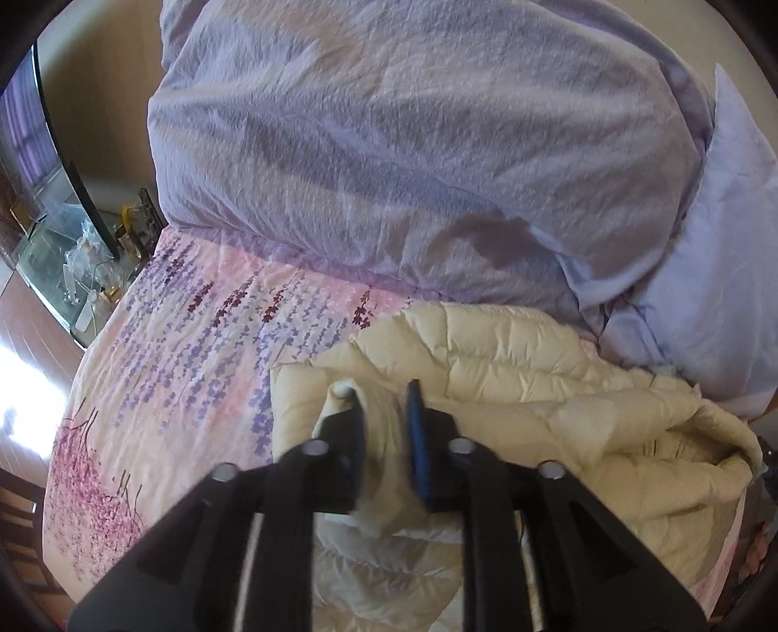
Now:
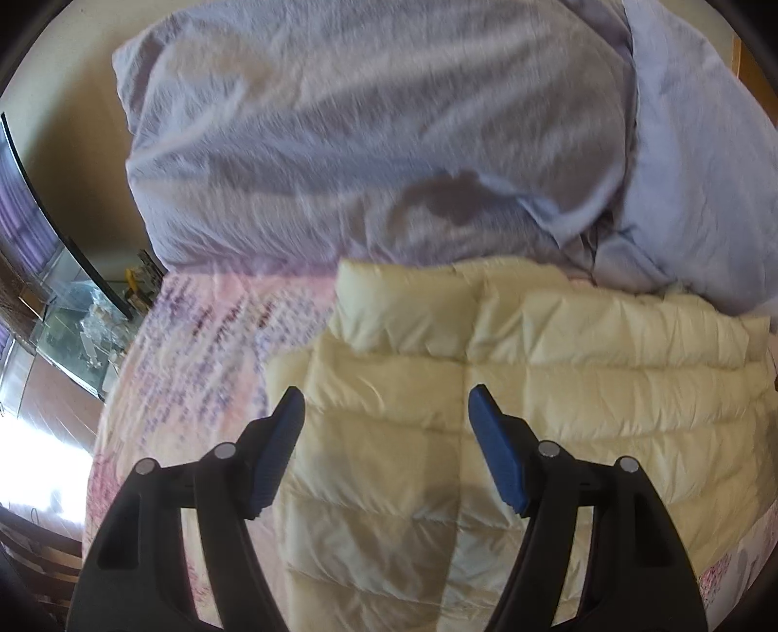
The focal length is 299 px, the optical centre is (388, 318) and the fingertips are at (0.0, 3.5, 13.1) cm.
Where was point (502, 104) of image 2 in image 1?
[585, 169]
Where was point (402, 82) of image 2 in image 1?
[500, 114]
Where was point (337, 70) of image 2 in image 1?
[430, 73]
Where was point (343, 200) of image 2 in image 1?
[389, 211]
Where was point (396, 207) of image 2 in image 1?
[442, 235]
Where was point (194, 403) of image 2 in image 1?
[182, 389]
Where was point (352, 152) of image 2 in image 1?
[415, 166]
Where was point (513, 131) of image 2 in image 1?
[584, 198]
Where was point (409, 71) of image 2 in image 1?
[509, 105]
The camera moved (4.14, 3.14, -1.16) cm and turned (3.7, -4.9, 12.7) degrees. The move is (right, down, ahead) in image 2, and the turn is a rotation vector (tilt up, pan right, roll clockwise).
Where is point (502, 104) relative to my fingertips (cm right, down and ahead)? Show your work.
Same point in image 1: (585, 169)
Lens distortion: too large to triangulate
Depth by eye ≈ 15.8 cm
Right of the camera ≈ 8.0 cm
Down from the camera ≈ -15.0 cm
Offset = (right, down, depth) − fingertips = (8.0, -15.0, 15.8) − (0.0, 3.5, 13.1) = (8.0, -18.5, 2.7) cm
Between the fingers? no
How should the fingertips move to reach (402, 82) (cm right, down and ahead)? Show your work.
Same point in image 1: (500, 114)
Lens distortion: too large to triangulate
Depth by eye ≈ 15.6 cm
Right of the camera ≈ 1.0 cm
Down from the camera ≈ -16.0 cm
Offset = (right, down, depth) − fingertips = (1.0, -16.0, 15.6) − (0.0, 3.5, 13.1) = (1.0, -19.5, 2.5) cm
Between the fingers? no
